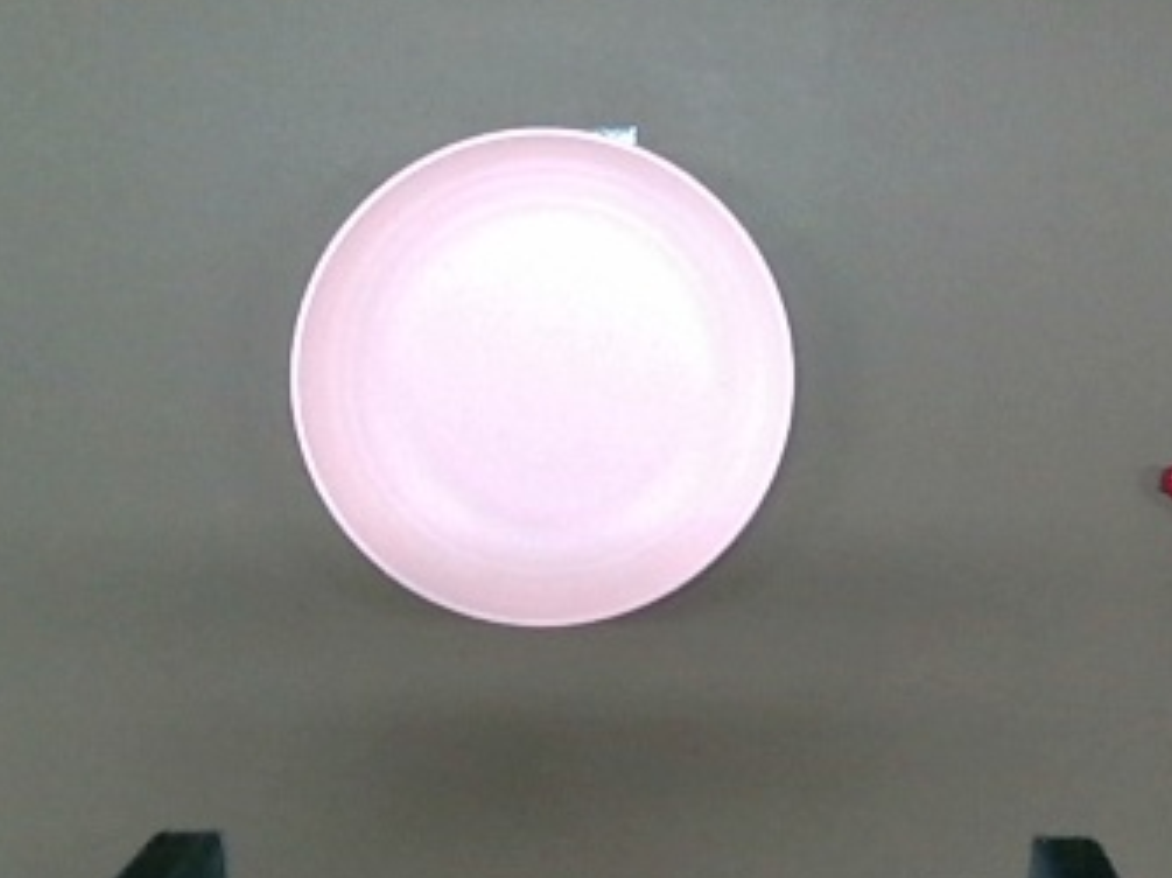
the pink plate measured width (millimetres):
198
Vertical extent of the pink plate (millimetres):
23
